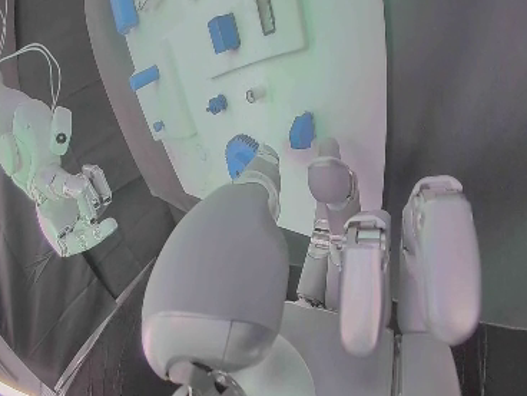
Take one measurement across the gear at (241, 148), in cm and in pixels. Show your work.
True size ≈ 4.0 cm
Edges: (227, 167), (250, 137)
Size in pixels = √((250 - 227)² + (167 - 137)²) = 38 px
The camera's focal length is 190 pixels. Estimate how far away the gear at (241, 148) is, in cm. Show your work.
Distance = focal length · true size / size in pixels = 190 · 4.0 / 38 = 20.0 cm
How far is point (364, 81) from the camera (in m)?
0.11
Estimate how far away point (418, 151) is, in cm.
12.0
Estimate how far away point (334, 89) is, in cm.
12.7
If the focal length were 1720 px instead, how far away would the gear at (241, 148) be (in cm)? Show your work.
Distance = focal length · true size / size in pixels = 1720 · 4.0 / 38 = 181.1 cm
